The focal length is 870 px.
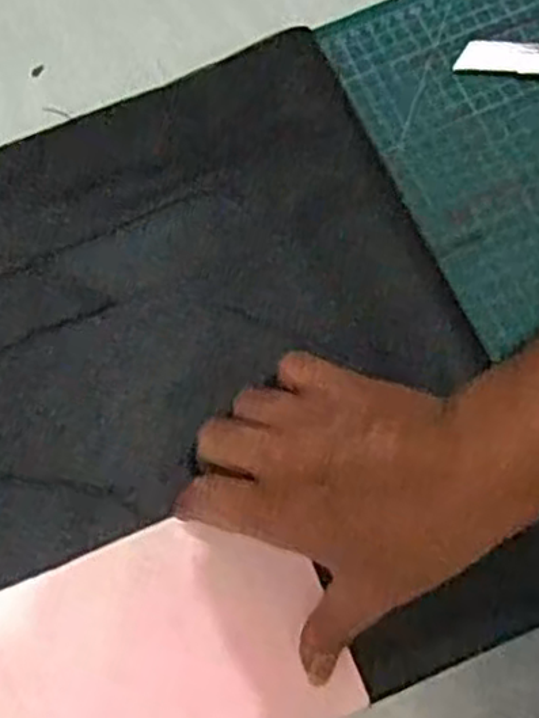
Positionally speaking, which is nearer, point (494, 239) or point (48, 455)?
point (48, 455)

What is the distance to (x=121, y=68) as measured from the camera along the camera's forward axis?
19.72 inches

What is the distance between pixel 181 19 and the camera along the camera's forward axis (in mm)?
510

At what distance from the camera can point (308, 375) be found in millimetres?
403

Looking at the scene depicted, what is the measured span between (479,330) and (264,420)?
137mm

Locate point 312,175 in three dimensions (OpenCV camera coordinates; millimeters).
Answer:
(24, -104, 482)

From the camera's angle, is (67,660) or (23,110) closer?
(67,660)

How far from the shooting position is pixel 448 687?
16.73 inches

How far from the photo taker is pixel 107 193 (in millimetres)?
474

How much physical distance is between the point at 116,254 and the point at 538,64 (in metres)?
0.27

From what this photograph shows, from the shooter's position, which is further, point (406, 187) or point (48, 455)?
point (406, 187)

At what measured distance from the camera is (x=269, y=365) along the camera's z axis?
1.460 feet

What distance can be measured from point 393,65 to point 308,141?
71 mm

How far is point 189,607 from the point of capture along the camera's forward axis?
1.406 ft

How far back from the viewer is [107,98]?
0.50 meters

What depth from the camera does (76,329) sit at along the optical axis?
44.8cm

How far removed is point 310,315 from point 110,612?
17.6cm

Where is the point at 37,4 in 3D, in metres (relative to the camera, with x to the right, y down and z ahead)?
(-0.142, -0.217, 0.510)

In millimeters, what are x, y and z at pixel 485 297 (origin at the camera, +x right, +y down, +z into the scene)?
(114, -34, 469)

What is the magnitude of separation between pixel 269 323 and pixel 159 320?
5.7cm

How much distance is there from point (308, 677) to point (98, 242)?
241mm
